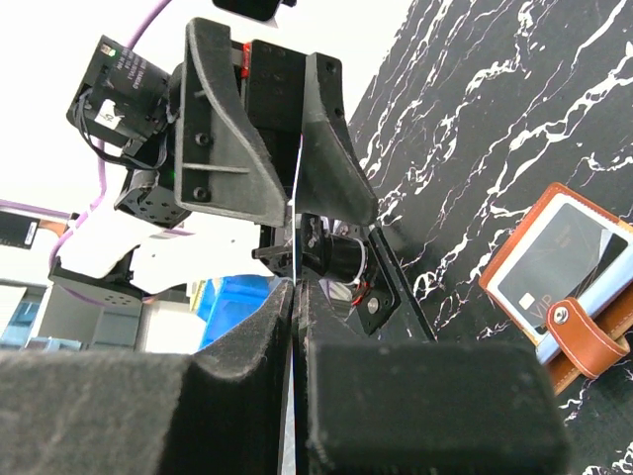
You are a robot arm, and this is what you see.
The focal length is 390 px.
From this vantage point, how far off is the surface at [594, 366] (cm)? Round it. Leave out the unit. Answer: 18
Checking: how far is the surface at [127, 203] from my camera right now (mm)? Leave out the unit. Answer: 349
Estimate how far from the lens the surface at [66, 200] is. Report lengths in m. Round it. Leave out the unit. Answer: 0.79
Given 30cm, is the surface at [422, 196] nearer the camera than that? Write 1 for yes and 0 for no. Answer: 0
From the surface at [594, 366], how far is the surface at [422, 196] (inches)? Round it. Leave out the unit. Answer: 11
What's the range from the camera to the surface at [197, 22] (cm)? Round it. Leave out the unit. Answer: 20
